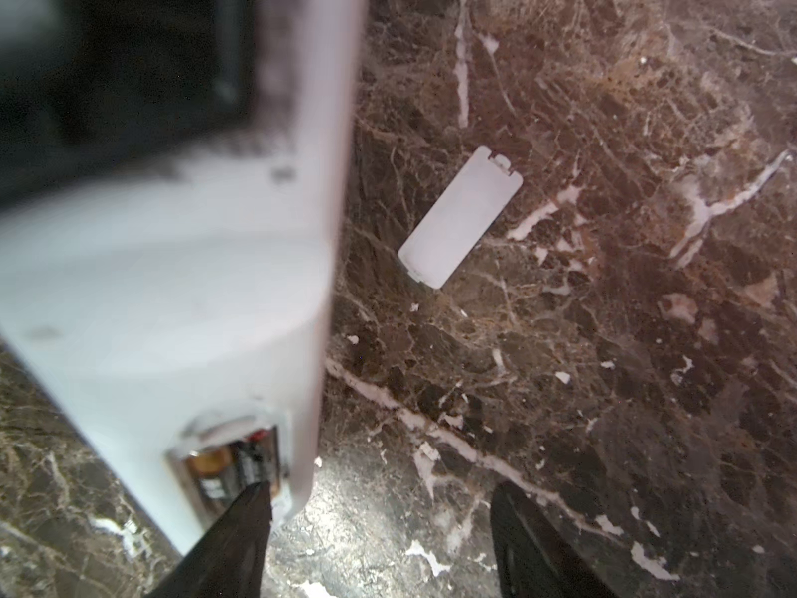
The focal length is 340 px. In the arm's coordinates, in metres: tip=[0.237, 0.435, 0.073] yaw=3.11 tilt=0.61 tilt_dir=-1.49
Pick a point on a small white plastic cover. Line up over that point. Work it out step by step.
Small white plastic cover: pixel (467, 208)
Spot straight below the gripper: (384, 449)
Error right in the picture ≈ 0.038 m
Error up in the picture ≈ 0.099 m
Picture right, in the arm's axes = (cos(yaw), sin(yaw)) = (cos(3.11), sin(3.11)) = (-1.000, 0.032)
Picture up, in the arm's axes = (-sin(yaw), cos(yaw)) = (-0.032, -1.000)
Move = error right × picture right + error up × picture up = 0.038 × (-1.000, 0.032) + 0.099 × (-0.032, -1.000) = (-0.041, -0.098) m
Target = tip + move = (0.237, 0.435) + (-0.041, -0.098) = (0.196, 0.337) m
Length of the move = √((-0.041)² + (-0.098)²) = 0.106 m
Lined up before the move (within 0.02 m)? 0.106 ≥ 0.02, so no
